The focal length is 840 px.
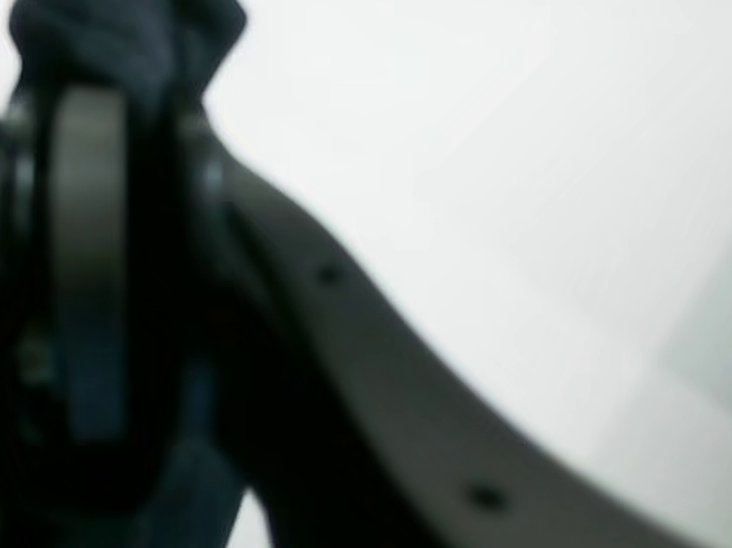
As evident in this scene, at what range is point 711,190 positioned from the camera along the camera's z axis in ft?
1.547

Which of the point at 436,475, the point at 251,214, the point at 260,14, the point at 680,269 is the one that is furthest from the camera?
the point at 680,269

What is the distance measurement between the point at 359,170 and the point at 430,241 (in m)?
0.045

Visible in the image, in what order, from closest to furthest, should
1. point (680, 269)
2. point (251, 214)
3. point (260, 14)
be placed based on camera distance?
point (251, 214) < point (260, 14) < point (680, 269)

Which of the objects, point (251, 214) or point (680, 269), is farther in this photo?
point (680, 269)

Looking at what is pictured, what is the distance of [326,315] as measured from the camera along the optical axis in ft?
0.261

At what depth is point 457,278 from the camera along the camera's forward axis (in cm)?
34.0

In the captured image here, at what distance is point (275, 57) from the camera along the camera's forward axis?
0.882 ft

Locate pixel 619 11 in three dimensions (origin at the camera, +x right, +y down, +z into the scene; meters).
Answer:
(0.108, -0.117, 0.407)

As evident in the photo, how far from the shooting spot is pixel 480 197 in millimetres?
346

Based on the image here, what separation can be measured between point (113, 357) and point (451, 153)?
0.822ft

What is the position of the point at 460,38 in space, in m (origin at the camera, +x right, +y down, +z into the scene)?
(0.034, -0.089, 0.332)

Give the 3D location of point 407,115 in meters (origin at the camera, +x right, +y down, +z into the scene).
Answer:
(0.013, -0.057, 0.314)

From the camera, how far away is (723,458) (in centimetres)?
49.1

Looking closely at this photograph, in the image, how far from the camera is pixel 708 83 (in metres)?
0.466

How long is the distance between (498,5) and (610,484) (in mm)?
218

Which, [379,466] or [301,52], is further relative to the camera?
[301,52]

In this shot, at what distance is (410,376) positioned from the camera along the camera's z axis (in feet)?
0.243

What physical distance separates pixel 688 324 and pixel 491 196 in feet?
0.527

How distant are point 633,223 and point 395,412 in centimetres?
37.4

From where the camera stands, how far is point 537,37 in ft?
1.201

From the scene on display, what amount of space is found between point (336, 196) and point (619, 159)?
171 millimetres
